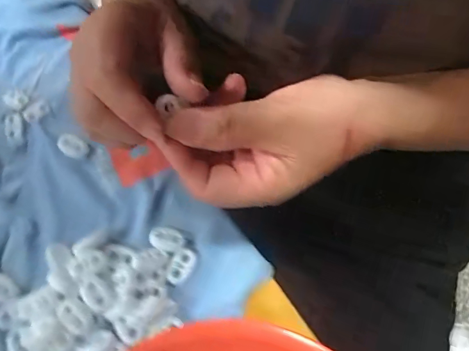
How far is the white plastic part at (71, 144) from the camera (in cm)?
26.3
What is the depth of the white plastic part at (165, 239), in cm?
23.9
